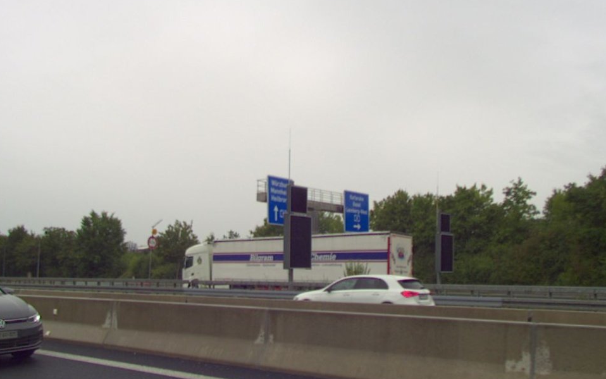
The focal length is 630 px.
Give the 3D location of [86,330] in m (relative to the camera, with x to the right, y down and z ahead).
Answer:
(-3.86, 2.43, 10.81)

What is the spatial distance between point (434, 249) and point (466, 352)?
29255 mm

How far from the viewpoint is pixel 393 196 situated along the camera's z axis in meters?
76.7

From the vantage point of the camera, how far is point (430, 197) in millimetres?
74363

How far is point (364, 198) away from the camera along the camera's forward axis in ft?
186

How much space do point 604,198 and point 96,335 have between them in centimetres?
5094

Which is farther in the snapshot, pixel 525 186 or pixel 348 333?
pixel 525 186

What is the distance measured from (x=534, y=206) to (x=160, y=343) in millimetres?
58908

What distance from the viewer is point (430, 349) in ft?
23.2

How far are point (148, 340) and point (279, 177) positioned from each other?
3735cm

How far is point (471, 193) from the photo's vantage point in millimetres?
67054

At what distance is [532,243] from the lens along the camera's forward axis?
58.8 m

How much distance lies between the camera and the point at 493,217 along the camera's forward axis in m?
65.6

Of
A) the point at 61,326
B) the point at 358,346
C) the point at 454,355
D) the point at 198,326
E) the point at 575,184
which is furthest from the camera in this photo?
the point at 575,184

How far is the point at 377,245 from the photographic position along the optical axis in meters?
35.2

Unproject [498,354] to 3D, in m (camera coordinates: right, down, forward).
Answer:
(2.02, 1.67, 6.62)

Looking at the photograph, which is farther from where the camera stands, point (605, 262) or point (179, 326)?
point (605, 262)

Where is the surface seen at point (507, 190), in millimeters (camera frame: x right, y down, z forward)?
(20017, 211, 64748)

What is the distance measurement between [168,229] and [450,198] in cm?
3339

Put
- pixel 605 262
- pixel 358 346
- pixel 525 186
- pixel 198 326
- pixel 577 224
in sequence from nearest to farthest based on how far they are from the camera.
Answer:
1. pixel 358 346
2. pixel 198 326
3. pixel 605 262
4. pixel 577 224
5. pixel 525 186

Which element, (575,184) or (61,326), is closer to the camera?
(61,326)

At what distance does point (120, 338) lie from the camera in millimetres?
10142

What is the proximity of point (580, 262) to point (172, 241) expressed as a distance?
44.1 m
